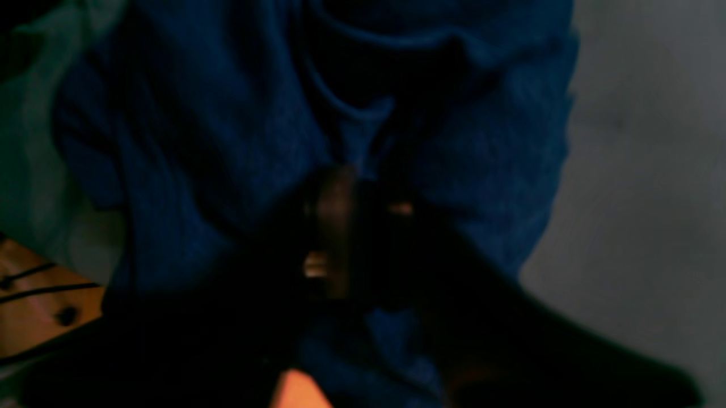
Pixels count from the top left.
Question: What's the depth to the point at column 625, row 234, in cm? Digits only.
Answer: 13.2

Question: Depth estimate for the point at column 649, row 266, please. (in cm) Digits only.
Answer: 13.1

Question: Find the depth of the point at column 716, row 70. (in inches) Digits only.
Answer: 4.7

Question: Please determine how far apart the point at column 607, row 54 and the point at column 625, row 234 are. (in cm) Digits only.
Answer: 7.6

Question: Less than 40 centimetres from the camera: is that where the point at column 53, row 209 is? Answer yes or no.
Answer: yes

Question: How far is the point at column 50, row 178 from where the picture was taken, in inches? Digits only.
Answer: 7.6

